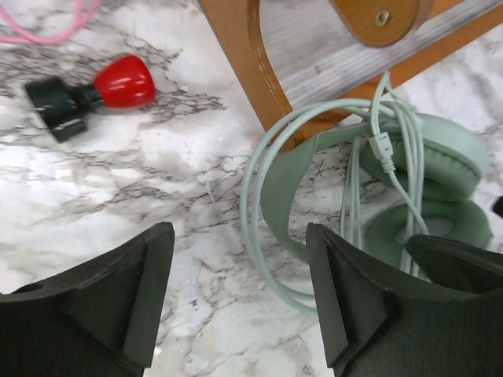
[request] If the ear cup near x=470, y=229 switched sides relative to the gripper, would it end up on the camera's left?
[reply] yes
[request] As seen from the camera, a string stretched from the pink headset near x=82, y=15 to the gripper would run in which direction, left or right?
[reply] right
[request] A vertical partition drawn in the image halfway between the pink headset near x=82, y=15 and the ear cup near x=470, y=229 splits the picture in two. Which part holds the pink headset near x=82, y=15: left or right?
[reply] left
